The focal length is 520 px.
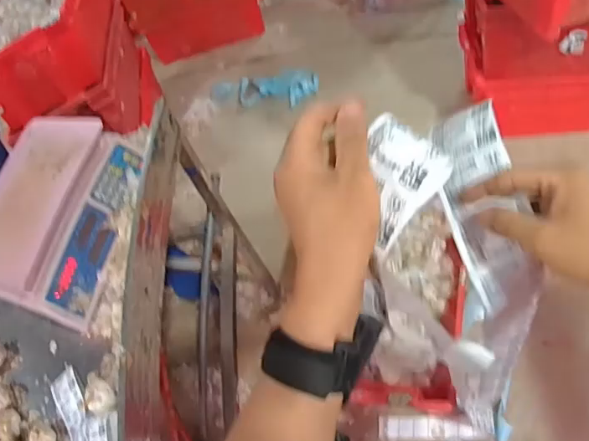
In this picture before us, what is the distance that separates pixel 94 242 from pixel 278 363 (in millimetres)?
643

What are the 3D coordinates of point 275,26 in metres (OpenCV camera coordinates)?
(-0.138, -0.931, 2.387)

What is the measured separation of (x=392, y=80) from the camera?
206.4cm

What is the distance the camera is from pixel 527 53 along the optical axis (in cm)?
137.3

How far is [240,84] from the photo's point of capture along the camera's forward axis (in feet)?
6.919

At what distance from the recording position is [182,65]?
2.278 m

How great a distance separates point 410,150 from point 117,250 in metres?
0.666

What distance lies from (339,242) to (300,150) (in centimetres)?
6.6

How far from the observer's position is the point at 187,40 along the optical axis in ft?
7.734

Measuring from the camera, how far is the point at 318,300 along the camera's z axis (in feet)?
1.017

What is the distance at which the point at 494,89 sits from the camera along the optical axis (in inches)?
59.87

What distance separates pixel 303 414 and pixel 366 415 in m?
1.162

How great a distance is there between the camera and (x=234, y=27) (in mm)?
2262

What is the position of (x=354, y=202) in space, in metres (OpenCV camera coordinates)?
(0.037, -0.011, 0.314)

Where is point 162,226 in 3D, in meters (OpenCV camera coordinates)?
(-0.236, 0.007, 0.891)

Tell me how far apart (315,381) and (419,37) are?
2161mm

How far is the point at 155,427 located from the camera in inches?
29.21
